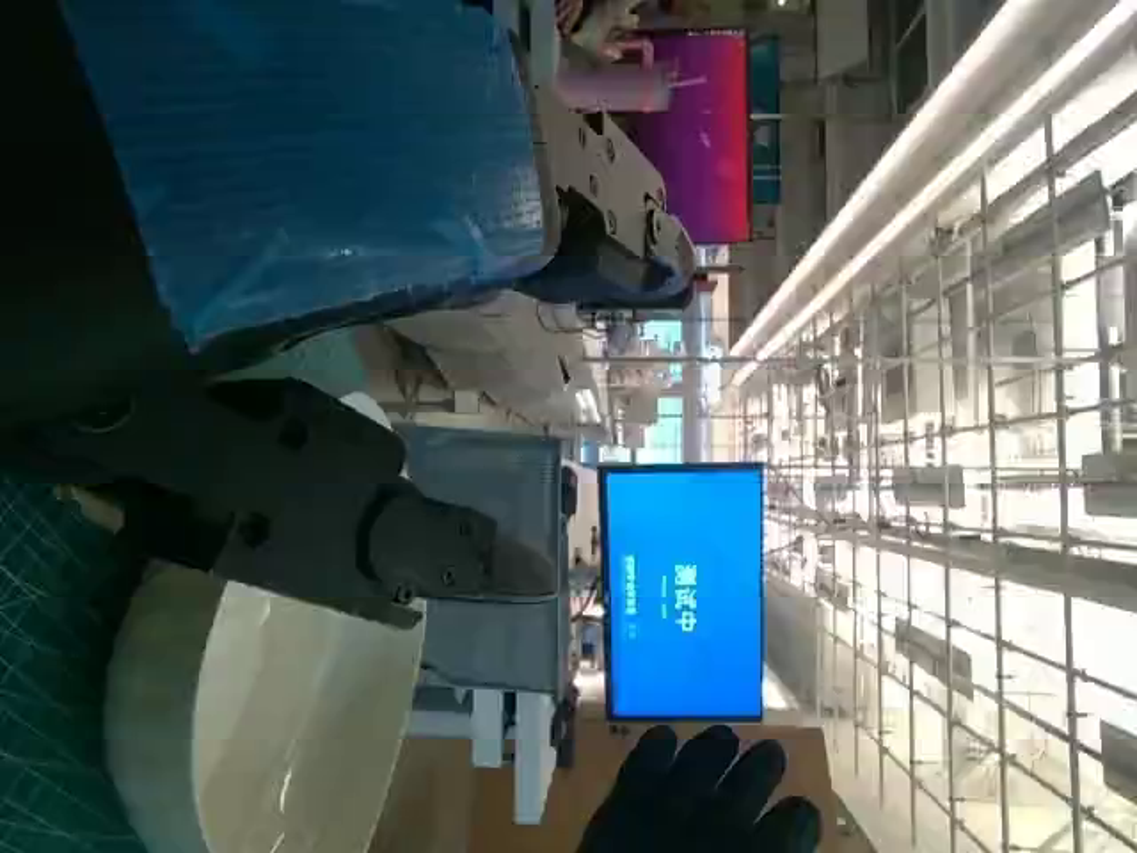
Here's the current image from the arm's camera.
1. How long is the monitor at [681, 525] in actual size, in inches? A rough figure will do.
approx. 24in
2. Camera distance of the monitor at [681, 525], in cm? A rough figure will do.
approx. 164cm
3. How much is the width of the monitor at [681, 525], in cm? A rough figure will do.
approx. 38cm
